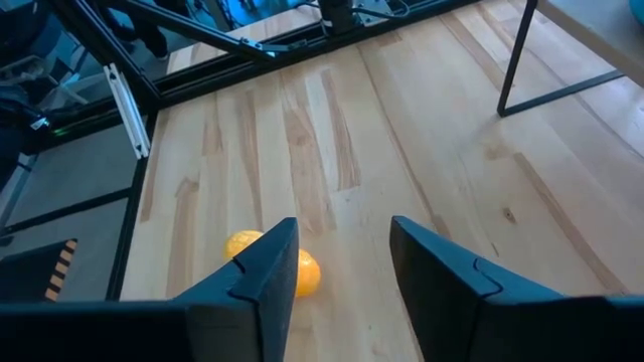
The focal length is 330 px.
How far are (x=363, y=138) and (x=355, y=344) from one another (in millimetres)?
246

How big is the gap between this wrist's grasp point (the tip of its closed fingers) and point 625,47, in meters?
0.252

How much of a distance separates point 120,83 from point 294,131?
29.5 cm

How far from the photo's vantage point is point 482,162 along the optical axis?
366mm

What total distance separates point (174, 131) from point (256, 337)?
55.1 centimetres

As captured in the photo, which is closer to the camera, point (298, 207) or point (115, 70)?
point (298, 207)

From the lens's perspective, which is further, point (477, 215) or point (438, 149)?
point (438, 149)

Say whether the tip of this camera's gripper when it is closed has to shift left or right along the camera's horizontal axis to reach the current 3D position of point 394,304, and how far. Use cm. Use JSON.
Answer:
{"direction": "right", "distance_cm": 6.0}

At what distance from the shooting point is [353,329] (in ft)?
0.996

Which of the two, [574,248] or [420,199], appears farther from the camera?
[420,199]

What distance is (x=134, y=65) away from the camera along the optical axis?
1.744ft

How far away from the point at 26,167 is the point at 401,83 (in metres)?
2.592

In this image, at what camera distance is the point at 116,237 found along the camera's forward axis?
17.57 inches

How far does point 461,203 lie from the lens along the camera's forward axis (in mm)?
346

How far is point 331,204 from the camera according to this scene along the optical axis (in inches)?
15.22

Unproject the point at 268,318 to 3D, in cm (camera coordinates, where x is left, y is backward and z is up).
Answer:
(1.1, -6.8, -2.9)

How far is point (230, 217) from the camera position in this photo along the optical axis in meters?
0.414

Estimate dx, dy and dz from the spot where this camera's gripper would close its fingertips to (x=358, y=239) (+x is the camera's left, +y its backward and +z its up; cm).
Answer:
(-3.1, -24.4, -4.6)

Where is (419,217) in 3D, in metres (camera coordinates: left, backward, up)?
(-0.106, -0.349, -0.041)

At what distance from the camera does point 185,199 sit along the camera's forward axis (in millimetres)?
452

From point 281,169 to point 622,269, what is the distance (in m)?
0.359

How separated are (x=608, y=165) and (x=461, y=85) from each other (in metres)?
0.187

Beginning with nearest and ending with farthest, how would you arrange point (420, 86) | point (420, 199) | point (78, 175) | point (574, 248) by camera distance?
point (574, 248) < point (420, 199) < point (420, 86) < point (78, 175)

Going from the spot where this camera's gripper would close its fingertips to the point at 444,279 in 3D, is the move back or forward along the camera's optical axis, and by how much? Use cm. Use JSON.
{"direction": "back", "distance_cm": 3.9}

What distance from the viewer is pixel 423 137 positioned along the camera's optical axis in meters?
0.407

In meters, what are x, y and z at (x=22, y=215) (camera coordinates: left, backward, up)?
(1.717, -1.881, -0.211)

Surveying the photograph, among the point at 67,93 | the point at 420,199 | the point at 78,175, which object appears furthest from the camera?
the point at 67,93
